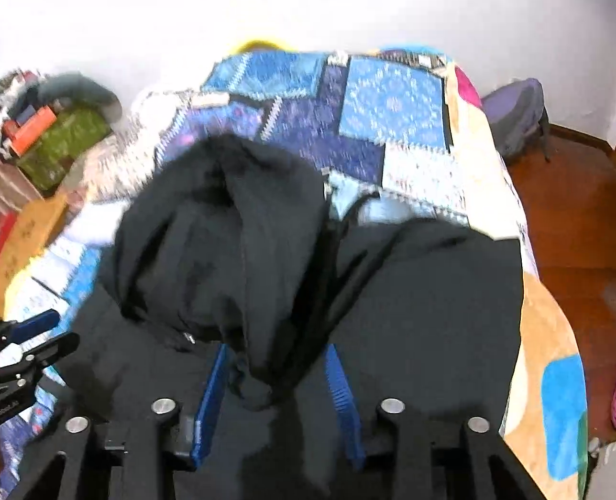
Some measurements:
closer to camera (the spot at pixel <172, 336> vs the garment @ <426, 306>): the garment @ <426, 306>
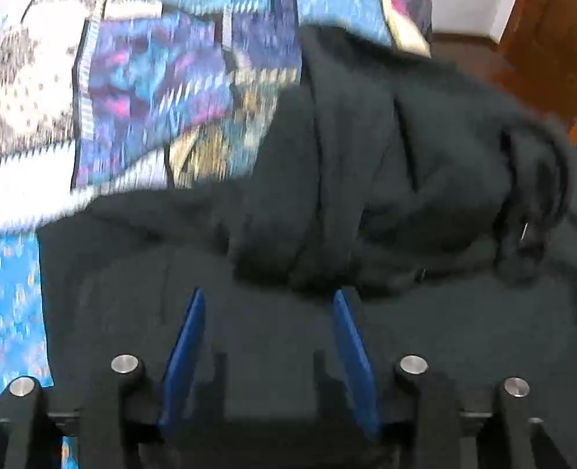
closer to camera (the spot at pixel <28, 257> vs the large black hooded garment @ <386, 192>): the large black hooded garment @ <386, 192>
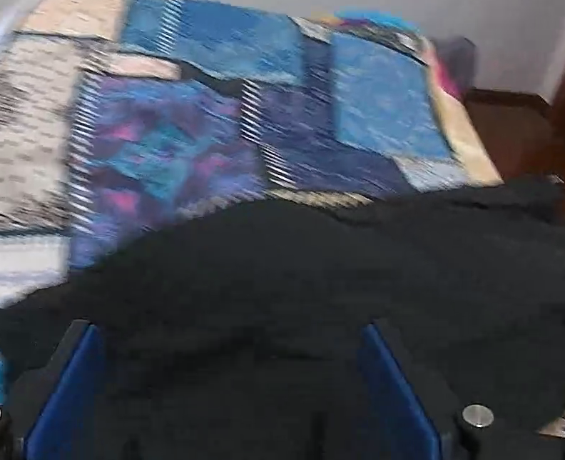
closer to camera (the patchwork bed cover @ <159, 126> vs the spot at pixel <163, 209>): the spot at pixel <163, 209>
